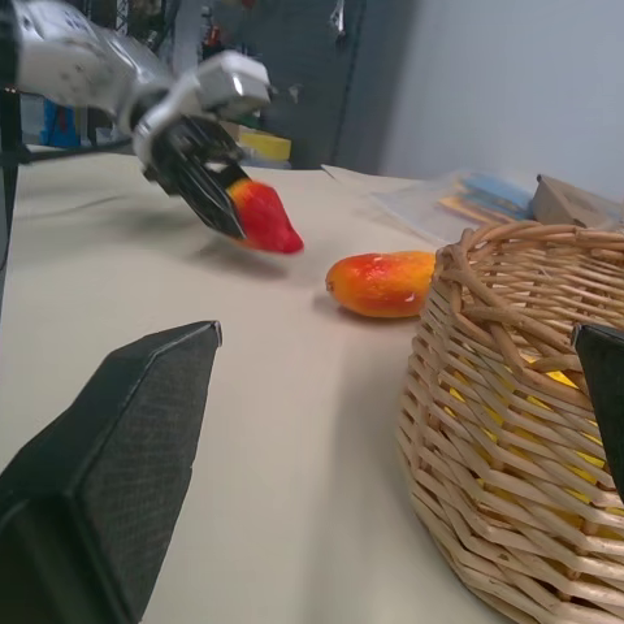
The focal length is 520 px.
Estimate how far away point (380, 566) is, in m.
0.197
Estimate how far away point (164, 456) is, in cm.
7.2
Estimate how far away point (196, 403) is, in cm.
8.7
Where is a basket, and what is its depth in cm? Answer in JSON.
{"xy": [515, 497], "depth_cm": 17.9}
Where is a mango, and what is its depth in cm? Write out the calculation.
Pixel: (373, 285)
Endpoints: (380, 254), (380, 317)
Apparent size = 317 − 254 = 63 px
Actual size ≈ 4.6 cm
Depth = focal length × actual size / apparent size = 520 × 4.6 / 63 = 38.0 cm
